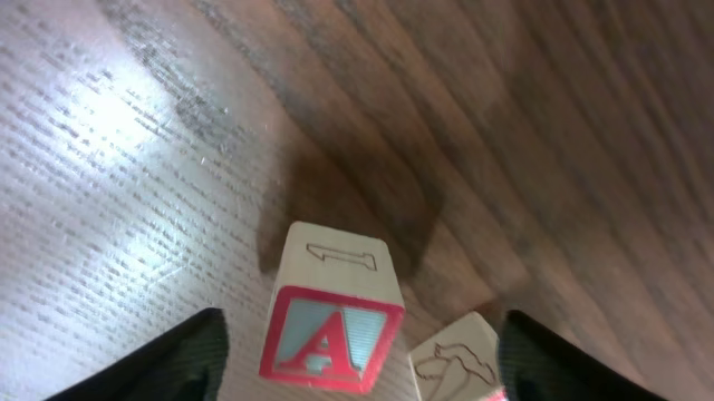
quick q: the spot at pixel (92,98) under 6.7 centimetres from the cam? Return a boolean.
false
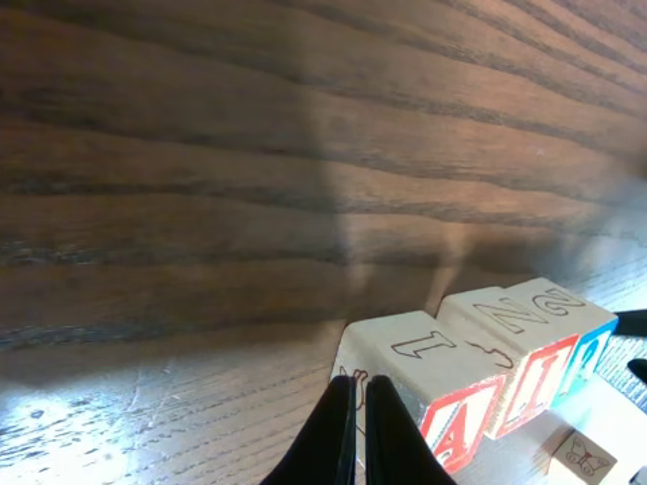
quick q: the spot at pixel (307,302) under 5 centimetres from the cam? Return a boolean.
false
